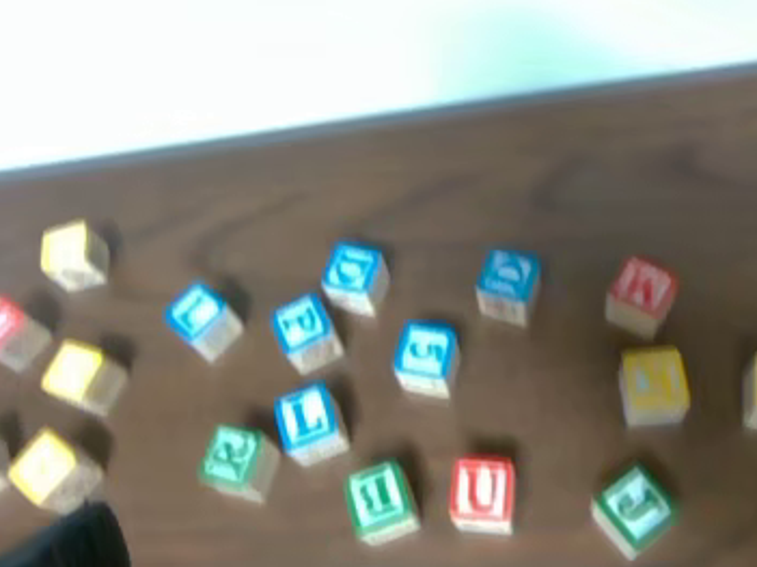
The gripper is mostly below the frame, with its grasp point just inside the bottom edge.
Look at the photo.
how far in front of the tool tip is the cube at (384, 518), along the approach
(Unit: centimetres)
20.2 centimetres.

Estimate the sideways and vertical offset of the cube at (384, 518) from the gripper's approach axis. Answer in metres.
Move the gripper 0.038 metres to the left and 0.181 metres down.

